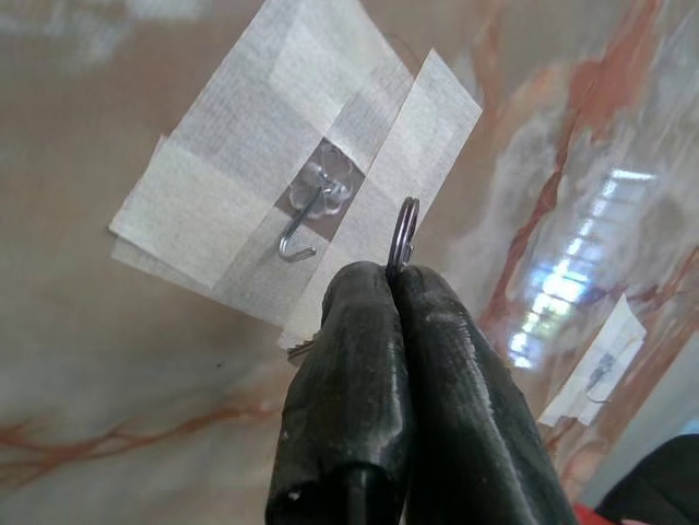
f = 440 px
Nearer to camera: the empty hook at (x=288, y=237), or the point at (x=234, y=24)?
The point at (x=234, y=24)
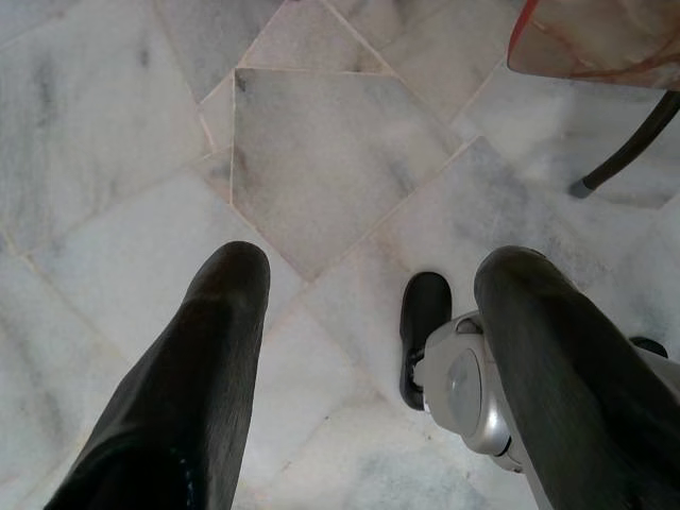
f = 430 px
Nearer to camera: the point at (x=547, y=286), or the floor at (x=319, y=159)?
The point at (x=547, y=286)
